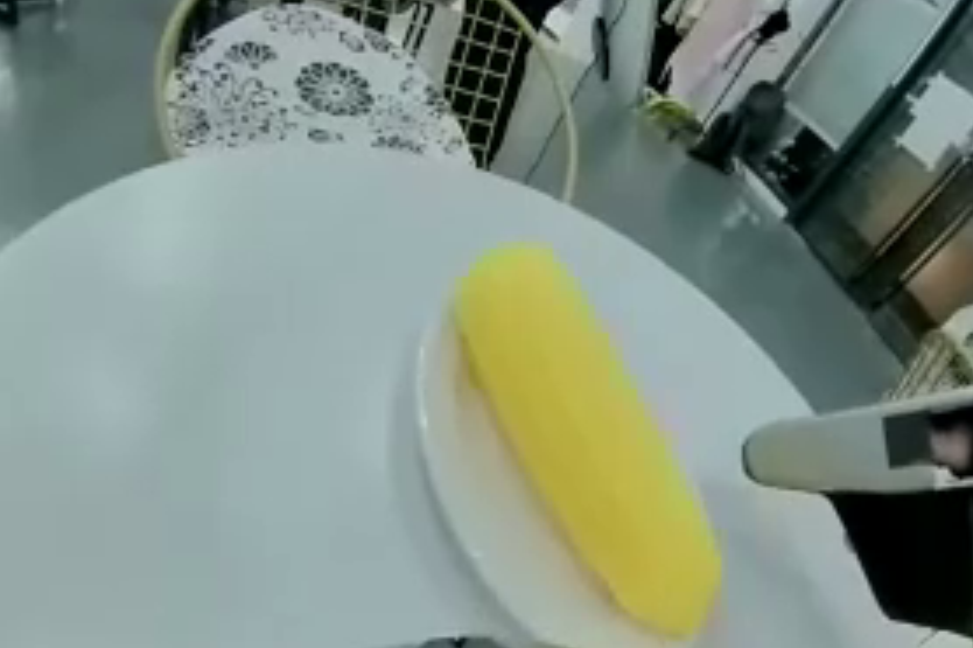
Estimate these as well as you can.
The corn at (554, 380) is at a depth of 18 cm.
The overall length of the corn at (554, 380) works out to 16 cm.
